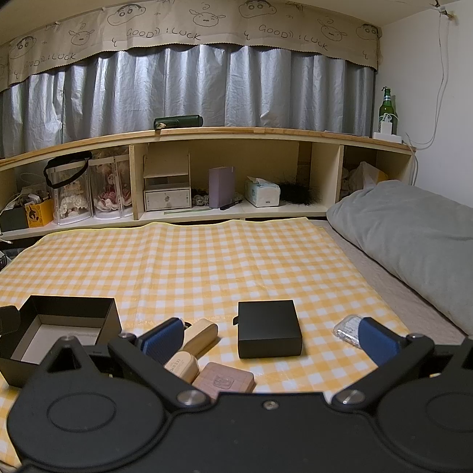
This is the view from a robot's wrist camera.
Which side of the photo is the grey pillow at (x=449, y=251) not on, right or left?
left
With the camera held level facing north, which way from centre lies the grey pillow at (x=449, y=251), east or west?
east
